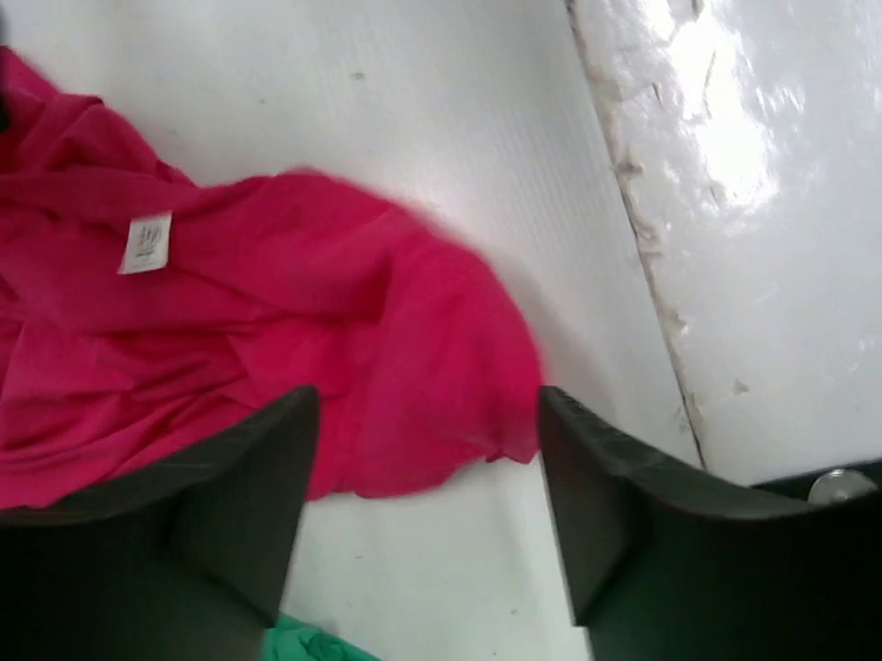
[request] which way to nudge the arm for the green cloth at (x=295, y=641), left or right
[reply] left
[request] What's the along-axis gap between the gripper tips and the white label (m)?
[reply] roughly 0.156 m
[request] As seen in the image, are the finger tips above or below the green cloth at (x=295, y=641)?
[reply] above
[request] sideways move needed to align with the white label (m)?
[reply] 0.162 m left
